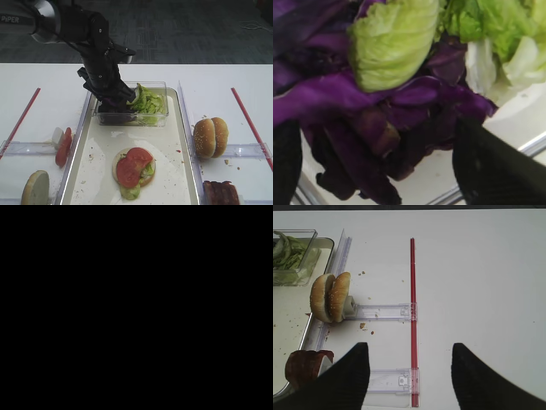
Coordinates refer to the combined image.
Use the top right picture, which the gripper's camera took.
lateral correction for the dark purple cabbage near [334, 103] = left
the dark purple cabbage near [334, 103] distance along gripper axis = 0.9 cm
